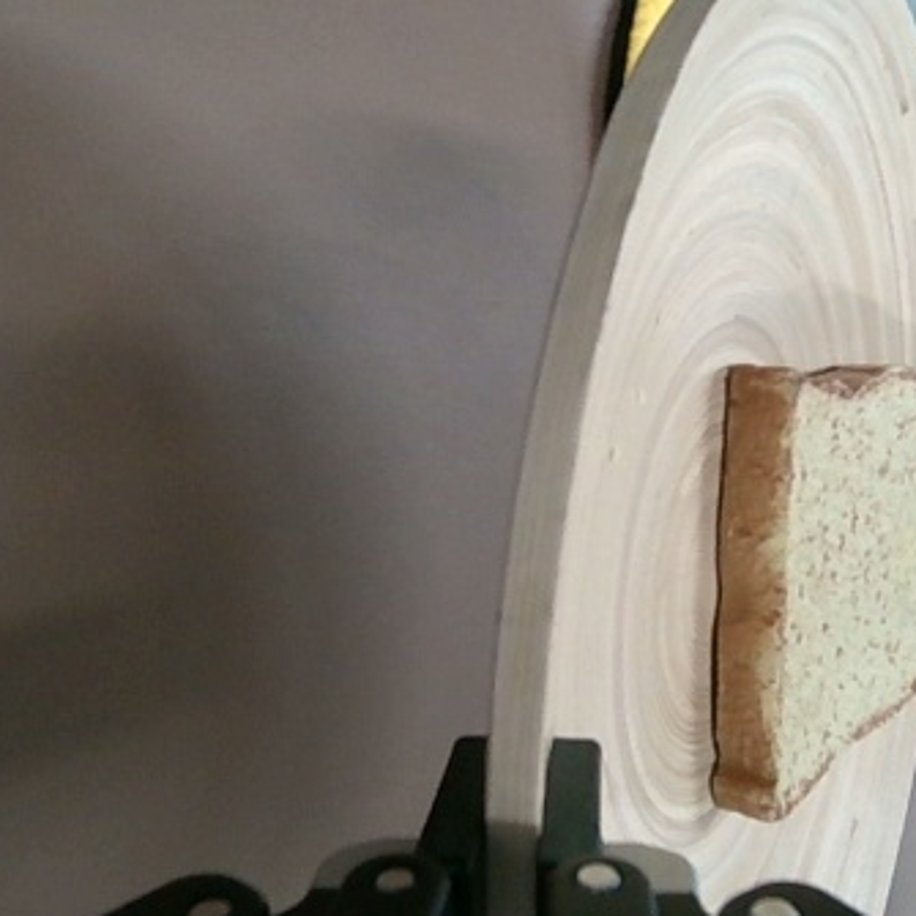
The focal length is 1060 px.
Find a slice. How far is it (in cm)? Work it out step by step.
Location: (843, 471)
Edges: (838, 754), (847, 366)
Span in pixels = √((847 − 838)² + (754 − 366)²) = 388 px
Real span ≈ 10.6 cm
Depth = focal length × real span / span in pixels = 1060 × 10.6 / 388 = 29.0 cm
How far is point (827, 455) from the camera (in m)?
0.267
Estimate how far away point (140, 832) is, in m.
0.309
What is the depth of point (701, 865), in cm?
26.0
